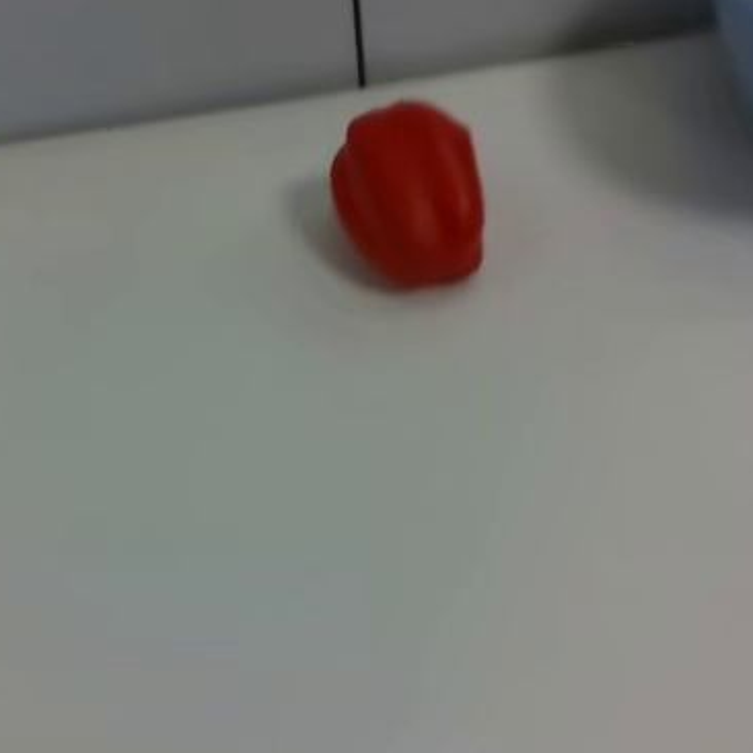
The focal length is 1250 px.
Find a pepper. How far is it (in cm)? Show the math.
Location: (408, 194)
Opposite edges: (396, 101), (417, 287)
Size in pixels = √((417 - 396)² + (287 - 101)²) = 187 px
Real size ≈ 8.2 cm
Depth = focal length × real size / size in pixels = 1250 × 8.2 / 187 = 54.8 cm
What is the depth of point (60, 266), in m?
0.609
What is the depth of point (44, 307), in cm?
59.1
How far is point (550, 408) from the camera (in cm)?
51.4
